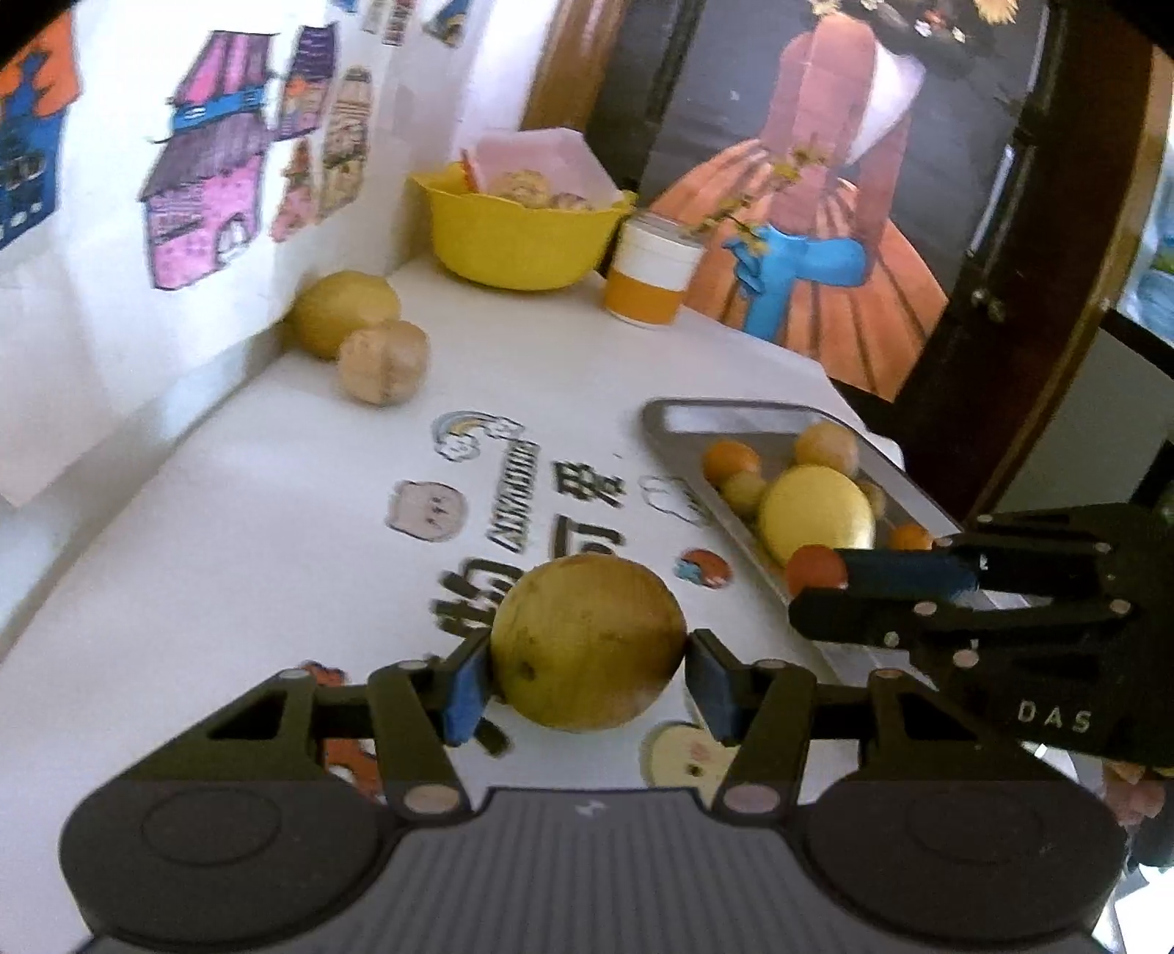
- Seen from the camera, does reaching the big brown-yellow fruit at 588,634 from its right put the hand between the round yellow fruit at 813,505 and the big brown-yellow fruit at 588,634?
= yes
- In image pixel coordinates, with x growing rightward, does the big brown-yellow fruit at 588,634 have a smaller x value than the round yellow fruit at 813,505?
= yes
